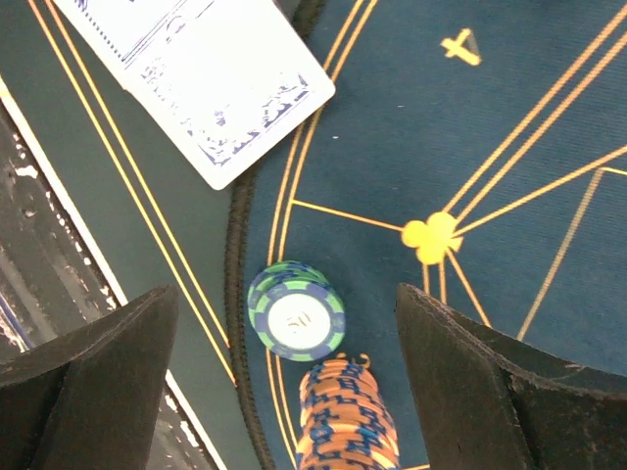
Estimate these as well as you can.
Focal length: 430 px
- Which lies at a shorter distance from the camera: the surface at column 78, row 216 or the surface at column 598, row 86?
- The surface at column 598, row 86.
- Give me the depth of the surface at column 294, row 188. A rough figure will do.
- 188 millimetres.
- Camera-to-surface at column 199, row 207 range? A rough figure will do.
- 198 millimetres.
